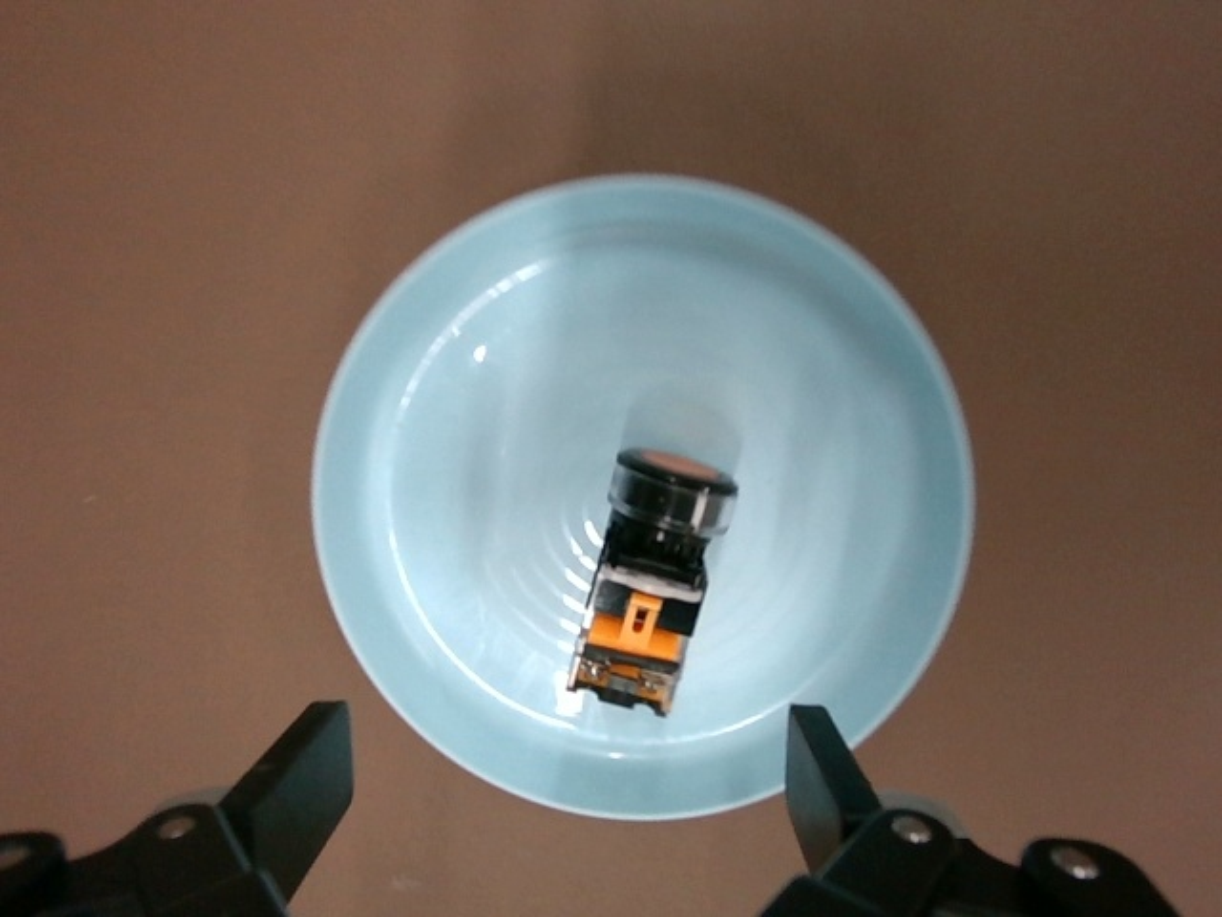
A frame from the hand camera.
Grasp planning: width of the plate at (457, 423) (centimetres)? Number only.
18.5
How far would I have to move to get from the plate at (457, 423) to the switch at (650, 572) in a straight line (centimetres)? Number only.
7.4
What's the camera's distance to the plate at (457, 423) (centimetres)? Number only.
21.9
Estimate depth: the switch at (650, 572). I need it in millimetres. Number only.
193
